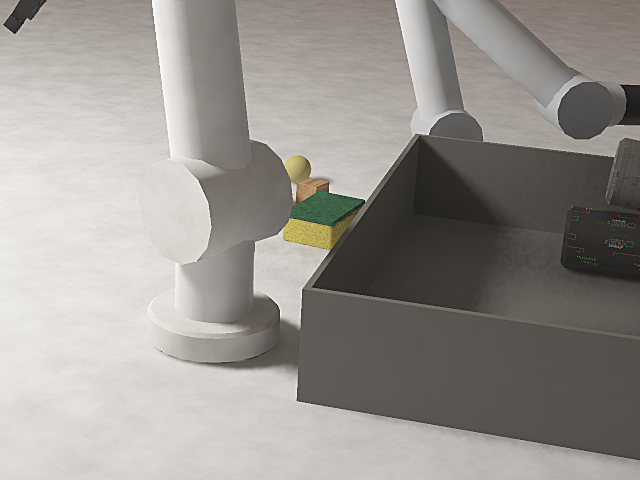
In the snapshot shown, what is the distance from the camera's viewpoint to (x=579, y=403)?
109.6 centimetres

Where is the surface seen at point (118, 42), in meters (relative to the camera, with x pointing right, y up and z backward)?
(-0.465, 0.455, -2.743)

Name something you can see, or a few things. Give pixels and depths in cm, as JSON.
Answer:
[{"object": "sponge", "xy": [321, 219], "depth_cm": 155.7}]

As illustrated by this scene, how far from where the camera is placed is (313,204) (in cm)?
161.2

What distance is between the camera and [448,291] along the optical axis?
1.446 meters

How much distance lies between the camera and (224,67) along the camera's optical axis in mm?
1182

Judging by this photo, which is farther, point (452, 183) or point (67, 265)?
point (452, 183)

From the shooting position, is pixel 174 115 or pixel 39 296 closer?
pixel 174 115

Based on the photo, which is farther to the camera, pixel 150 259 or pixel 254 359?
pixel 150 259

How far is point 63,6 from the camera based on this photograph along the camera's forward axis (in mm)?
3141

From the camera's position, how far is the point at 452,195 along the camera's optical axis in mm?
1684

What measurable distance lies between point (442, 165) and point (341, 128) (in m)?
0.492

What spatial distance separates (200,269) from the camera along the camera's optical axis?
1.230 metres

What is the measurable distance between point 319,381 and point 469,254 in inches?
18.52

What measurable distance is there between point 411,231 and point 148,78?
97.0 cm

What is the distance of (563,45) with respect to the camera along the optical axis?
9.816 feet

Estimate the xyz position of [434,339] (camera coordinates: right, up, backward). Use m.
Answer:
(0.107, -0.093, -1.112)

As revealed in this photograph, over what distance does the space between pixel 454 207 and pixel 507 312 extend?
1.061 feet
